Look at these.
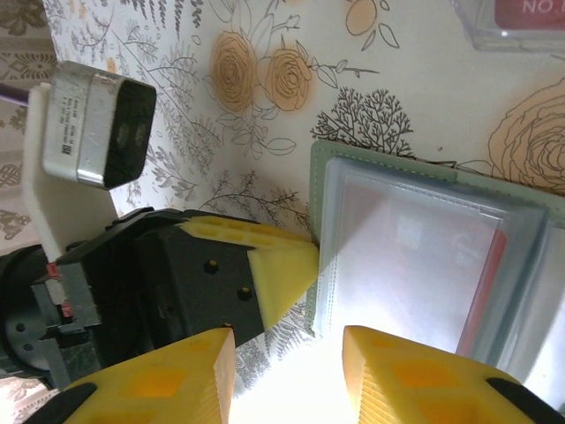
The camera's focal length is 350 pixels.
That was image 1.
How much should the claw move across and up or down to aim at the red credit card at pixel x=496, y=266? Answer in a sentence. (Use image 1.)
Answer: Adjust 60mm right and 16mm up.
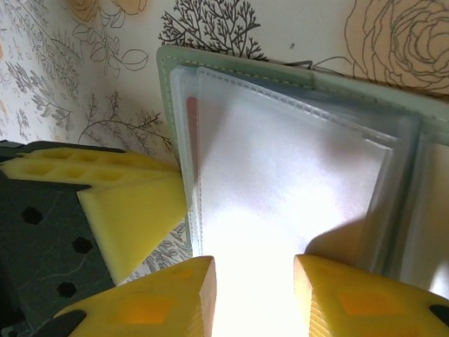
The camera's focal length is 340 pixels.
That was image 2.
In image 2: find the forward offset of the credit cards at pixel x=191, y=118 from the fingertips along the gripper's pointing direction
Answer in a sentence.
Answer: The credit cards at pixel x=191, y=118 are 28mm ahead.
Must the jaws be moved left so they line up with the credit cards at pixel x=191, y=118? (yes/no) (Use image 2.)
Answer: Yes
